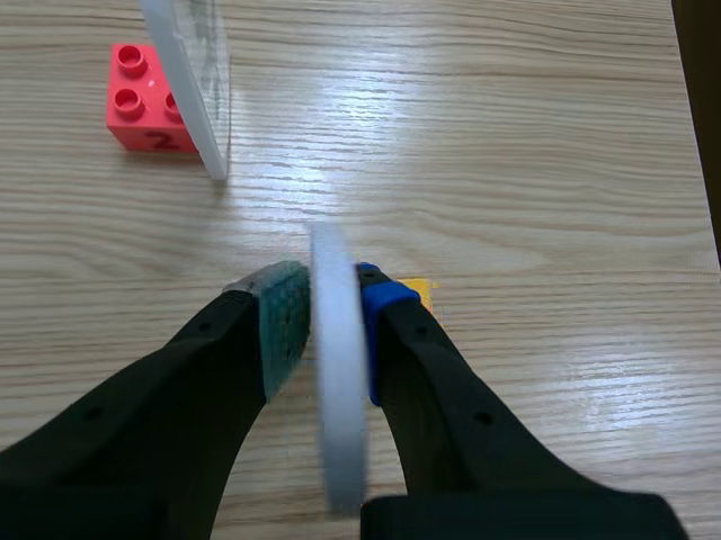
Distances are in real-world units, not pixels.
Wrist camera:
Pixel x=270, y=230 lies at a distance from pixel x=578, y=401 of about 14.6 cm.
The distance between the camera and pixel x=558, y=370 comes out to 18.6 cm.
Pixel x=579, y=83 lies at roughly 21.9 cm from the camera.
The depth of pixel x=270, y=230 is 17.6 cm.
The depth of pixel x=234, y=324 is 9.3 cm.
Pixel x=702, y=263 is at a depth of 21.0 cm.
From where the picture was taken, pixel x=313, y=176 is about 18.4 cm away.
As far as I can tell, pixel x=578, y=401 is 18.5 cm from the camera.
